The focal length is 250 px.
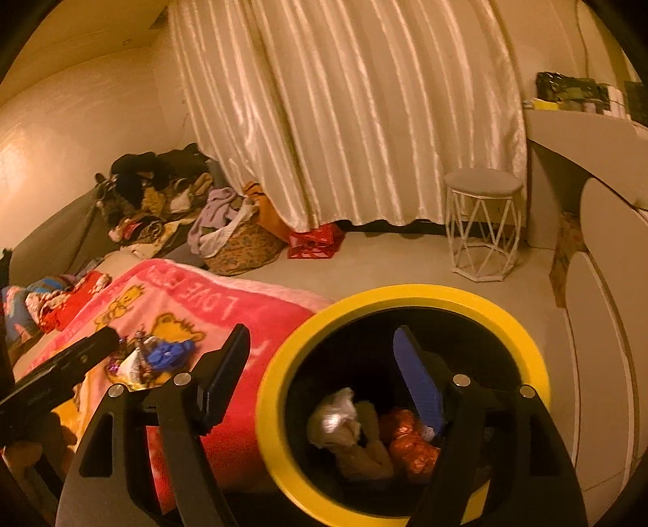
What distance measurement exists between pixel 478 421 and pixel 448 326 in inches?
9.08

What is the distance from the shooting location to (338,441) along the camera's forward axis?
230 mm

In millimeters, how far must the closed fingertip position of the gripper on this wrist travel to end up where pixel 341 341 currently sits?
166

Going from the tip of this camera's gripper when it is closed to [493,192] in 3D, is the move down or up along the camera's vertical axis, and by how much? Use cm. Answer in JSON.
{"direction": "up", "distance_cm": 30.9}

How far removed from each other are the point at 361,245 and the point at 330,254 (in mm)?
199

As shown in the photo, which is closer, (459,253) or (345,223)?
(459,253)

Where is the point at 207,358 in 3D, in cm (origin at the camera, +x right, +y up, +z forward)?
(-4.7, -3.8, 8.9)

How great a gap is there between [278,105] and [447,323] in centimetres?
144.4

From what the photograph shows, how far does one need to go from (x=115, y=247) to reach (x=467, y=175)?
2512 mm

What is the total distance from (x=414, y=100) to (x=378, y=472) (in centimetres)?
131.6

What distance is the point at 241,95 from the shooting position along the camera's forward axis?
4.035 ft

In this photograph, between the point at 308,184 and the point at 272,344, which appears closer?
the point at 272,344

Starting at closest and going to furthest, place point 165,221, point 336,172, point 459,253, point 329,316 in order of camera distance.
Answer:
1. point 329,316
2. point 459,253
3. point 336,172
4. point 165,221

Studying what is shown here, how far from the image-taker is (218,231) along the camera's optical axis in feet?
4.675

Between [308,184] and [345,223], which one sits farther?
[345,223]

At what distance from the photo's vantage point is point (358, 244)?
151.3 cm

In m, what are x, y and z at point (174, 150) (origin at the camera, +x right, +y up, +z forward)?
(-1.300, 1.017, 1.715)

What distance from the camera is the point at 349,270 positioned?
52.38 inches

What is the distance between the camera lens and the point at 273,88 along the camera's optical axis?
1.161 meters

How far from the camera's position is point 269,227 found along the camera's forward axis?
1.523 metres

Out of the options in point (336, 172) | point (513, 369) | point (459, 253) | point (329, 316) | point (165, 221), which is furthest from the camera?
point (165, 221)

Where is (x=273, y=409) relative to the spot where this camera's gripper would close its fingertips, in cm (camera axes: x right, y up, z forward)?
(-4.6, -9.2, 6.4)

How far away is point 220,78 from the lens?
1247 mm

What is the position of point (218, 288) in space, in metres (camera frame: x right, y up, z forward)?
(-0.201, -0.043, 0.446)

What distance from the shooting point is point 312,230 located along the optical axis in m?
1.551

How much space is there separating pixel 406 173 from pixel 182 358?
49.05 inches

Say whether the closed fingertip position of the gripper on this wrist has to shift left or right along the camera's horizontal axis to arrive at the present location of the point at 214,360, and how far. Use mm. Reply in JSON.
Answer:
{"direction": "left", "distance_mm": 44}
